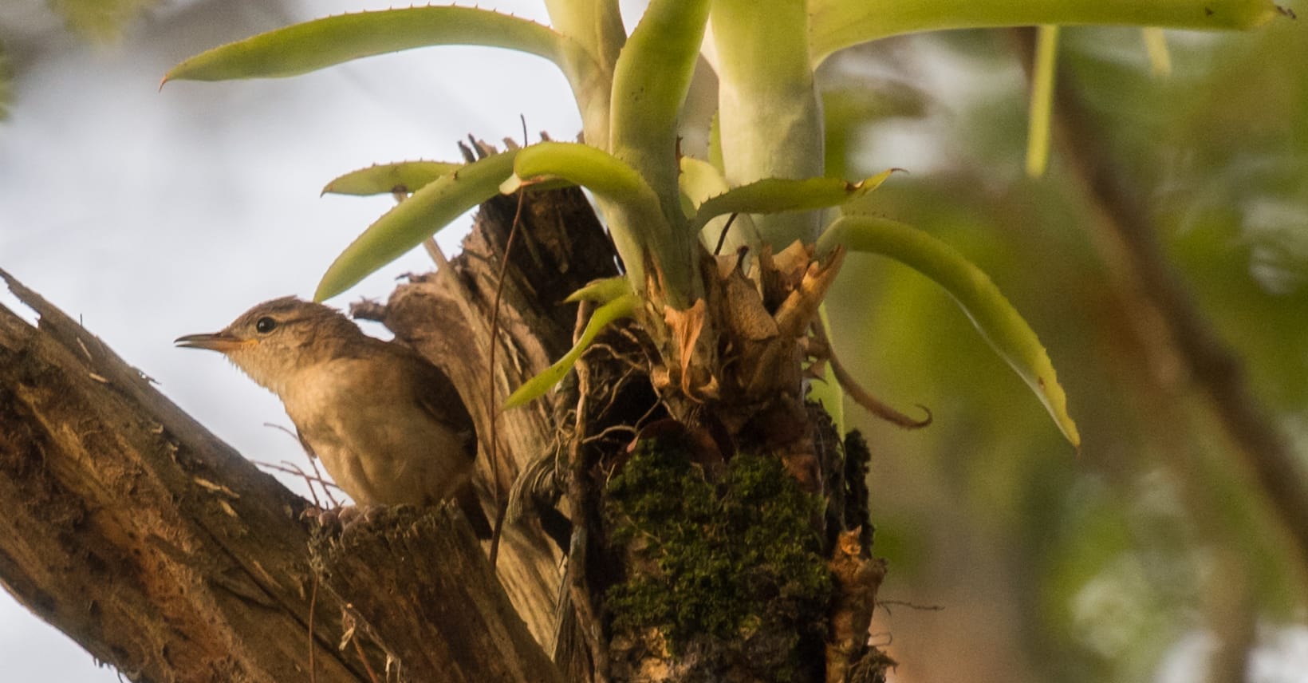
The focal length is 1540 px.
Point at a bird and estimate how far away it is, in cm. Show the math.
Location: (359, 403)
Edges: (241, 314), (490, 527)
Span in pixels = sqrt((490 - 241)**2 + (527 - 314)**2) = 328 px
True span ~ 6.9 cm
Depth = focal length * true span / span in pixels = 1540 * 6.9 / 328 = 32.4 cm
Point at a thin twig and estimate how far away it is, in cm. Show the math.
Location: (490, 380)
Edges: (490, 564), (522, 116)
Span in pixels = sqrt((522 - 490)**2 + (564 - 116)**2) = 449 px
True span ~ 7.9 cm
Depth = focal length * true span / span in pixels = 1540 * 7.9 / 449 = 27.1 cm
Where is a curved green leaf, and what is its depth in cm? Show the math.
Location: (967, 298)
Edges: (846, 216), (1079, 436)
Span in pixels = sqrt((1079 - 846)**2 + (436 - 216)**2) = 320 px
True span ~ 5.3 cm
Depth = focal length * true span / span in pixels = 1540 * 5.3 / 320 = 25.5 cm
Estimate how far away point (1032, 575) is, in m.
0.482
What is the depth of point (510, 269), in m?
0.297
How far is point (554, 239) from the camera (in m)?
0.297
